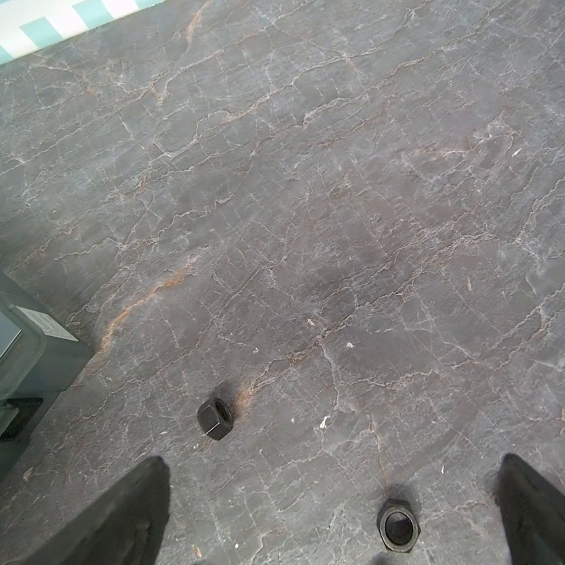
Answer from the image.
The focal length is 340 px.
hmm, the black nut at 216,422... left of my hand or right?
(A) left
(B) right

A

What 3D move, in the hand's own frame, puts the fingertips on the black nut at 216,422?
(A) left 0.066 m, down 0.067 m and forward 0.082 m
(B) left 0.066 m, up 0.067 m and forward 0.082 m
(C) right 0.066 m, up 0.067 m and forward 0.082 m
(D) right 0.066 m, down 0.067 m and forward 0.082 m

A

